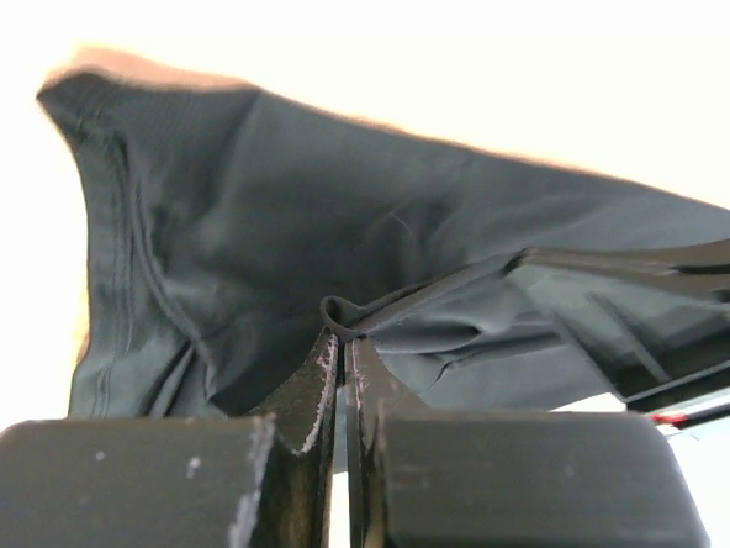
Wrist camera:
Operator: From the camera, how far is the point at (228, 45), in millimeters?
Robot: Roughly 149 mm.
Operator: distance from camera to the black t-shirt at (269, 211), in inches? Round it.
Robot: About 7 in from the camera.
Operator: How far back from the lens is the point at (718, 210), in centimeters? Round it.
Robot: It's 41 cm away.
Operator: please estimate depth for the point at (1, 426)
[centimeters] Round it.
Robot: Maybe 18 cm.
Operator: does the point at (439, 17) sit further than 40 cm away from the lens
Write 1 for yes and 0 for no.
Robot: 0
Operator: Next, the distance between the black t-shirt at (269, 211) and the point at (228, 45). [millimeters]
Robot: They're about 62 mm apart.
